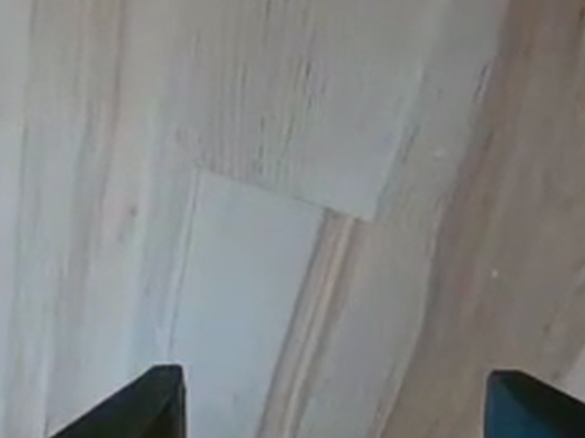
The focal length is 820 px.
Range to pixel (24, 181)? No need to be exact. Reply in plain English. It's 211 mm away.
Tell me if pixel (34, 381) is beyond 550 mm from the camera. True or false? false
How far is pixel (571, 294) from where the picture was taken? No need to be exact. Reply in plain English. I'd say 190 mm.
